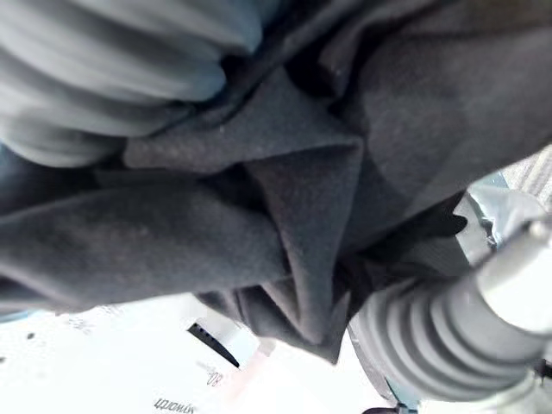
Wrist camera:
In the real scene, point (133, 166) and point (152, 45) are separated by 3.1 cm, point to point.
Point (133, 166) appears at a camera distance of 7.1 cm.
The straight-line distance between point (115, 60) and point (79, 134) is 2.9 cm.
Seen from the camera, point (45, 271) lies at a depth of 8.3 cm.
